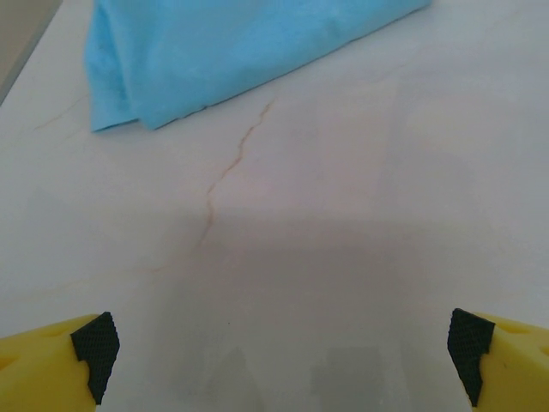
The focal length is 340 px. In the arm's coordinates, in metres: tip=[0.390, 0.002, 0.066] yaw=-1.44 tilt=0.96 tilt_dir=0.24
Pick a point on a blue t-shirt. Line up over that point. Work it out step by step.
Blue t-shirt: at (232, 44)
Spot straight below the gripper: (299, 350)
Offset right in the image ≈ -0.029 m
Offset up in the image ≈ 0.156 m
Image right, in the arm's axes = (cos(yaw), sin(yaw)) = (cos(-1.44), sin(-1.44)) = (0.130, -0.991)
Image up, in the arm's axes = (-sin(yaw), cos(yaw)) = (0.991, 0.130)
Move = offset right × image right + offset up × image up = -0.029 × (0.130, -0.991) + 0.156 × (0.991, 0.130) = (0.151, 0.049) m
Target = tip + move = (0.390, 0.002) + (0.151, 0.049) = (0.541, 0.051) m
Length of the move = √(0.151² + 0.049²) = 0.159 m
Already lined up (within 0.02 m)? 0.159 ≥ 0.02, so no
